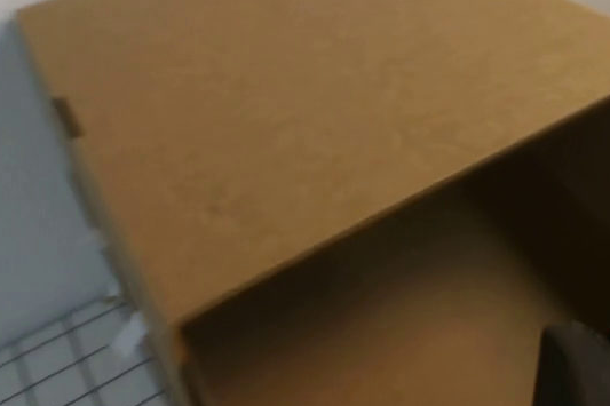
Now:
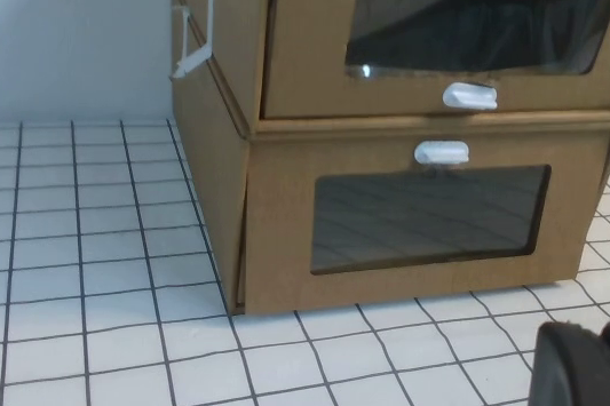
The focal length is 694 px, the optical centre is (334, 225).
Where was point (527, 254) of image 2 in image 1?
hidden
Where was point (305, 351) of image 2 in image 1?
out of view
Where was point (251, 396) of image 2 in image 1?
out of view
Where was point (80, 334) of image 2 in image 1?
out of view
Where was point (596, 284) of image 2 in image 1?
out of view
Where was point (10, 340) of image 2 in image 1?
out of view
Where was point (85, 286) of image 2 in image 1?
out of view
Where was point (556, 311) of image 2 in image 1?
out of view
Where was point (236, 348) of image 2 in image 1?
out of view
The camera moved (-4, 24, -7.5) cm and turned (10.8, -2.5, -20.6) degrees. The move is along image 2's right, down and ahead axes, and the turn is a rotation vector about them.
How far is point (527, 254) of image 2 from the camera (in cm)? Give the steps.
Match in image 1: hidden, so can't triangulate
Depth by eye ≈ 54.2 cm
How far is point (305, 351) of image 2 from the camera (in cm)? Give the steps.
Match in image 1: out of view, so can't triangulate
Depth by eye ≈ 47.0 cm
